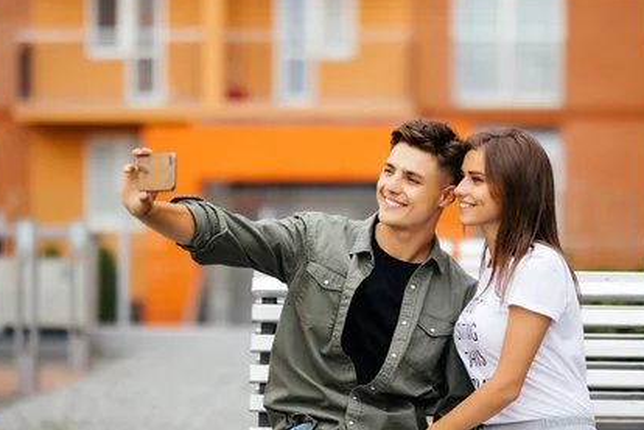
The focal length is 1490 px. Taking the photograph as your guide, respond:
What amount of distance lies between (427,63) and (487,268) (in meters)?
22.6

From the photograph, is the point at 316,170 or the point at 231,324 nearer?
the point at 231,324

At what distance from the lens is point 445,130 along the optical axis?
14.3 ft

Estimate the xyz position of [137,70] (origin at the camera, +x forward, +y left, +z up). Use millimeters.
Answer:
(27588, 3385, 2643)

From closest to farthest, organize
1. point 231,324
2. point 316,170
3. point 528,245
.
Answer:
point 528,245, point 231,324, point 316,170

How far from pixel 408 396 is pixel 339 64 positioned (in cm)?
2291

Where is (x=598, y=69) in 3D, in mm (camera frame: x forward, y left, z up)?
(26489, -4920, 2593)

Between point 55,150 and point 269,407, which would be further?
point 55,150

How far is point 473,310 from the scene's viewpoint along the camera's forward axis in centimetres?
422

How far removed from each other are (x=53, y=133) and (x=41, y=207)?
3895 mm

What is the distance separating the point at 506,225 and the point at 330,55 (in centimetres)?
2309

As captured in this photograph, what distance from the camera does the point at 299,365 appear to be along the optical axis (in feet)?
14.5

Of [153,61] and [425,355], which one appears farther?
[153,61]

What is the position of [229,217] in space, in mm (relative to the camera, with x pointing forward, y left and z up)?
(4359, 270, -7)

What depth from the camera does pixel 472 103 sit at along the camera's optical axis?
1039 inches

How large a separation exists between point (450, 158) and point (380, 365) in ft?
2.10

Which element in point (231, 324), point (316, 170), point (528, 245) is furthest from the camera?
point (316, 170)

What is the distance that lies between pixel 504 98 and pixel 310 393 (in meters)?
22.3

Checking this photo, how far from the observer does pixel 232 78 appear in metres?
27.3

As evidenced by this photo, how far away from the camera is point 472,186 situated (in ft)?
13.7

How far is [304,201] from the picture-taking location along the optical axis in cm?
2680

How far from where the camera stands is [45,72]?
1085 inches

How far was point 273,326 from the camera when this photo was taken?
488cm
